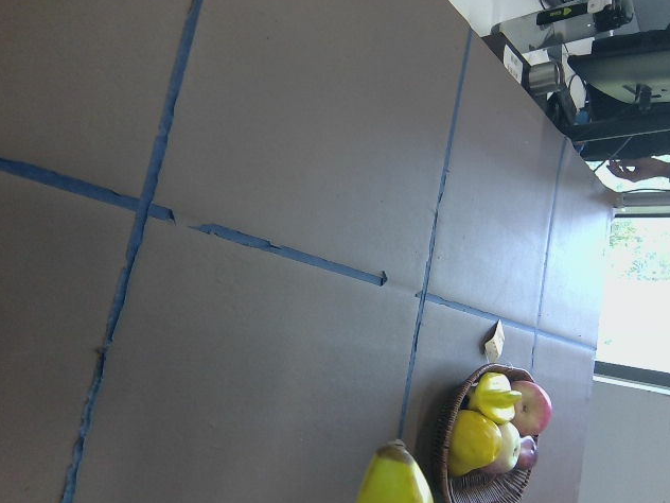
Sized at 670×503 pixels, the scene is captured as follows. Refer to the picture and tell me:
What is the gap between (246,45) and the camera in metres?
0.435

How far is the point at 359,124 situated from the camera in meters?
0.549

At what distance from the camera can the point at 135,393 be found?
14.65 inches

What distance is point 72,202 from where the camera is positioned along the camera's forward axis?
0.336m

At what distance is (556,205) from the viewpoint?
98.9cm

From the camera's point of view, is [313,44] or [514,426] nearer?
[313,44]

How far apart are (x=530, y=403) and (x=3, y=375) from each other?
2.276 feet

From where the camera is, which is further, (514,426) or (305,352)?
(514,426)

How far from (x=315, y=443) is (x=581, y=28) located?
2.836 feet

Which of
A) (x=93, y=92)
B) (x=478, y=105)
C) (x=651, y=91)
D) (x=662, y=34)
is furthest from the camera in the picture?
(x=651, y=91)

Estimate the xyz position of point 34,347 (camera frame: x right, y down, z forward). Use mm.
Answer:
(-196, 63, 321)

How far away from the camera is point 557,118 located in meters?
1.148

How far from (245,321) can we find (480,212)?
455 millimetres

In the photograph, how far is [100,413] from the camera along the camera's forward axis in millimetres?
353

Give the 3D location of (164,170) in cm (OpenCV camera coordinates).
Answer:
(-13.2, -6.3, 38.3)

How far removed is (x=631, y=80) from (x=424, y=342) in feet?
2.487

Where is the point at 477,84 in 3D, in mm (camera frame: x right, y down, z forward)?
(212, -249, 736)

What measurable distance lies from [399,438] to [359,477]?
0.079m

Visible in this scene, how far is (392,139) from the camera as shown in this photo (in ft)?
1.945

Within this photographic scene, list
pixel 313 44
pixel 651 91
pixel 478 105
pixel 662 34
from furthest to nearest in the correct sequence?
pixel 651 91, pixel 662 34, pixel 478 105, pixel 313 44

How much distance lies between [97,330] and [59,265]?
5.3cm

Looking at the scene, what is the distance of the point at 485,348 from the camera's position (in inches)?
30.84

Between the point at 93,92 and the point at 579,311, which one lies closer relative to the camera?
the point at 93,92
